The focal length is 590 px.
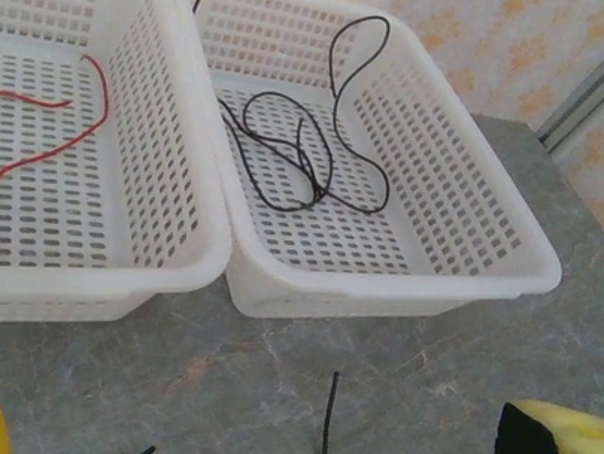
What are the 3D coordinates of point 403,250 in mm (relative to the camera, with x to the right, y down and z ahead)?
(91, 21, 547)

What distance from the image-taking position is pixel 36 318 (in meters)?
0.339

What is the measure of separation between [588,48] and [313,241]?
0.505m

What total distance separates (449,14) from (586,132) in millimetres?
307

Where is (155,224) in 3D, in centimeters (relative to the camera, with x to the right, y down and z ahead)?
(-9.8, -0.1, 38.4)

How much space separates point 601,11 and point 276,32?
0.412 m

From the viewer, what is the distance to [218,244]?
32.2cm

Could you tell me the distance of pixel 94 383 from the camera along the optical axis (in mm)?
349

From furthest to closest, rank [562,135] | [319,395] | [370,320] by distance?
[562,135]
[370,320]
[319,395]

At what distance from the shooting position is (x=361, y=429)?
1.365 feet

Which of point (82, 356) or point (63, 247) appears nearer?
point (82, 356)

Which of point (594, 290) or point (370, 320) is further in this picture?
point (594, 290)

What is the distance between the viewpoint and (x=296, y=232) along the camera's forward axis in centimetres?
50.0

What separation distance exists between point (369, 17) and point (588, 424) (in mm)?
577

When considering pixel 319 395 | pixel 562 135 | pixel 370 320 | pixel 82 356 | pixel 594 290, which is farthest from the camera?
pixel 562 135

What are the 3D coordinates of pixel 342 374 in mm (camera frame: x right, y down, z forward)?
(29, 108, 438)

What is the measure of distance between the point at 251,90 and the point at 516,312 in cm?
33.7

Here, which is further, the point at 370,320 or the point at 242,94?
the point at 242,94

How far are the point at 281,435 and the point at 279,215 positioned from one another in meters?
0.188

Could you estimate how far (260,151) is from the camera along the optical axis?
54.7 centimetres

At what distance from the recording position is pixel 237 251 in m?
0.378

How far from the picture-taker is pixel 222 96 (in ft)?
1.890

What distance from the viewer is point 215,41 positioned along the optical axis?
0.565m
